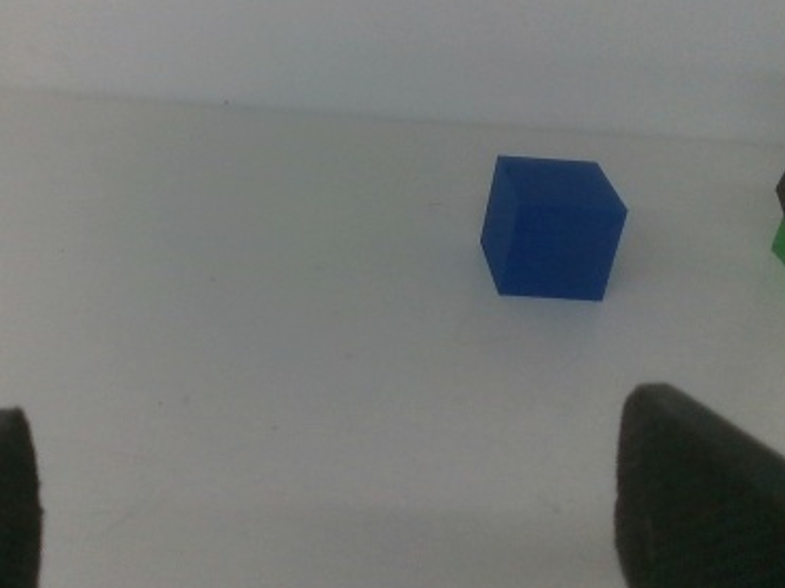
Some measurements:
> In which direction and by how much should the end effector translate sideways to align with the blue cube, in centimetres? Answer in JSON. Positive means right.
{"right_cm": 11.1}
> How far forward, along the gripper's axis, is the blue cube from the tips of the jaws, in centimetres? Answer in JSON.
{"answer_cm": 30.7}
